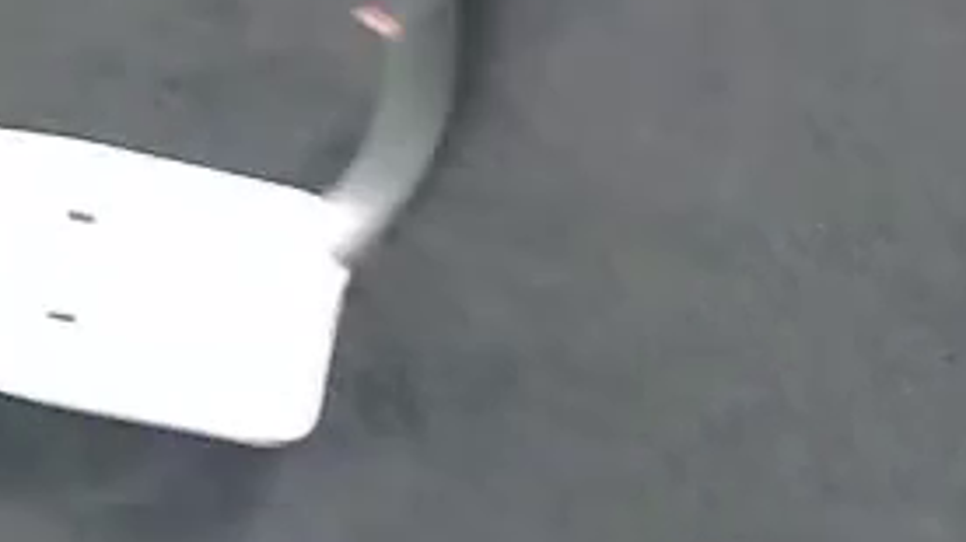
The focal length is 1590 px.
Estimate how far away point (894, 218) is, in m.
0.230
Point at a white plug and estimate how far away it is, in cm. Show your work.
Location: (68, 274)
Edges: (60, 407), (113, 150)
Span in the image = √((113 − 60)² + (407 − 150)²) = 262 px
True span ≈ 3.1 cm
Depth = focal length × true span ÷ span in the image = 1590 × 3.1 ÷ 262 = 18.8 cm
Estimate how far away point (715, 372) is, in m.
0.224
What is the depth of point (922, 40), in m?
0.231
